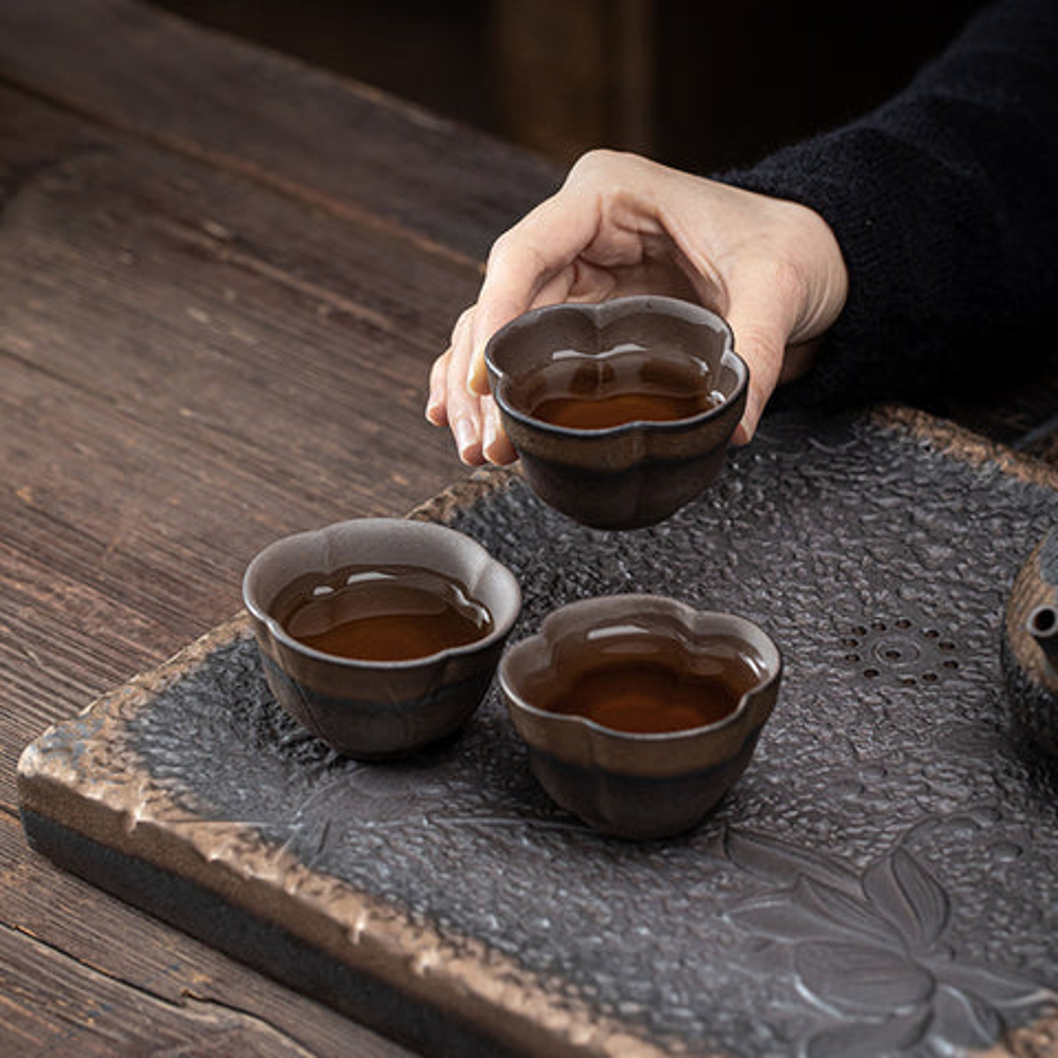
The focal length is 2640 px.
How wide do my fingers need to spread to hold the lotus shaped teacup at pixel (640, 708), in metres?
roughly 0.07 m

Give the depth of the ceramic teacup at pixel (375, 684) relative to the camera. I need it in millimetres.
roughly 674 mm

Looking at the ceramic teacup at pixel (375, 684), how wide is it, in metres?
roughly 0.06 m

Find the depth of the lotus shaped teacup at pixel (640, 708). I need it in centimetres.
roughly 68 cm

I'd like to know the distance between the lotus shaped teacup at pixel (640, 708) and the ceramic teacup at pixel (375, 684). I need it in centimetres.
roughly 7 cm

